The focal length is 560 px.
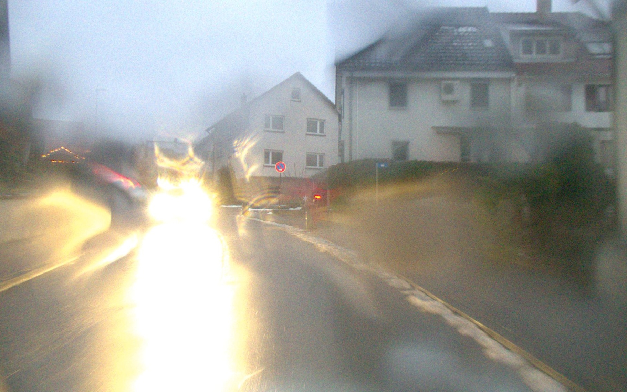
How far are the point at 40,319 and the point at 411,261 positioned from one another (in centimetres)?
703

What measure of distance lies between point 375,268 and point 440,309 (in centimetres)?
368

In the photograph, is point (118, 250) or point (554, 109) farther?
point (554, 109)

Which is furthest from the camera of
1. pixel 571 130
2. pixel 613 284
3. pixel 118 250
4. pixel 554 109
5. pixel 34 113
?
pixel 554 109

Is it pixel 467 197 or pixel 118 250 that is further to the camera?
pixel 467 197

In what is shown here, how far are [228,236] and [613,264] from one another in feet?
40.6

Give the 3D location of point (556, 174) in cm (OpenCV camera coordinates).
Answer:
(546, -45, 1250)

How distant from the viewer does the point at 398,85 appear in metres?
26.4

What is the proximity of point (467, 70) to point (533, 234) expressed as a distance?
16.4 meters

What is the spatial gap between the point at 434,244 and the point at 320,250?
2.84 meters

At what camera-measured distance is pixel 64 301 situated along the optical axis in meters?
7.79

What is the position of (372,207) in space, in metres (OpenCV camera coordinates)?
(2.23, 0.42, 21.17)

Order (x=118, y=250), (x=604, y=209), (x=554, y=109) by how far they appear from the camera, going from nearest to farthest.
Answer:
(x=604, y=209) < (x=118, y=250) < (x=554, y=109)

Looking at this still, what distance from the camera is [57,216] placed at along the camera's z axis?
59.6ft

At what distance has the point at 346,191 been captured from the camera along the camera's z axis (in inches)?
919

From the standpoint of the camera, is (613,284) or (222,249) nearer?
(613,284)

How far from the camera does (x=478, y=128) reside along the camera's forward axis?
2202 cm

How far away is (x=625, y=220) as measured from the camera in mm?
12017

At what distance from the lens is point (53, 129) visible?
197 feet

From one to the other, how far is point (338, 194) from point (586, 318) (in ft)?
60.7

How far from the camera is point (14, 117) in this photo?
61.6 ft

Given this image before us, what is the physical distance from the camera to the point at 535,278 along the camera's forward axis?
8.65 m

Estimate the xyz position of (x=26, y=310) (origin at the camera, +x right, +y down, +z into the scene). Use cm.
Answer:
(-374, 142, 726)
